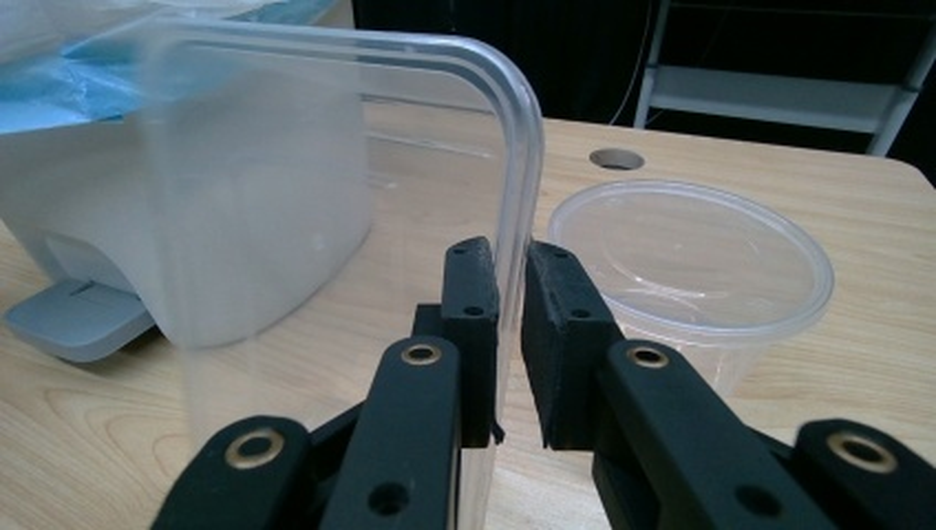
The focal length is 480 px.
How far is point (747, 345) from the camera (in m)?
0.173
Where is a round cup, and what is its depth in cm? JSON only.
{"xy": [689, 232], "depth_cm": 25.0}
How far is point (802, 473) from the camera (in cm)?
5.7
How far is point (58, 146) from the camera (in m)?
0.177
